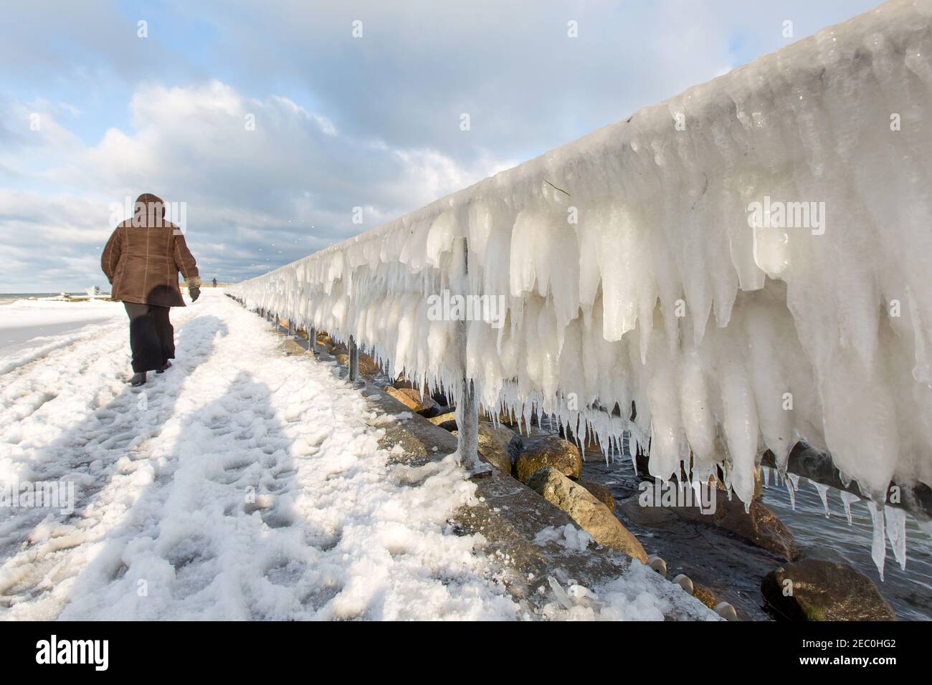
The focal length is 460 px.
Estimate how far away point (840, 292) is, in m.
1.196
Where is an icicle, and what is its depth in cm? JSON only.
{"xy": [877, 537], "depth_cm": 131.0}
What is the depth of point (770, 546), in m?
3.146
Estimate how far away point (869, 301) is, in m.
1.176
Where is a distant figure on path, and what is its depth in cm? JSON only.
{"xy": [149, 281], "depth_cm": 373.8}
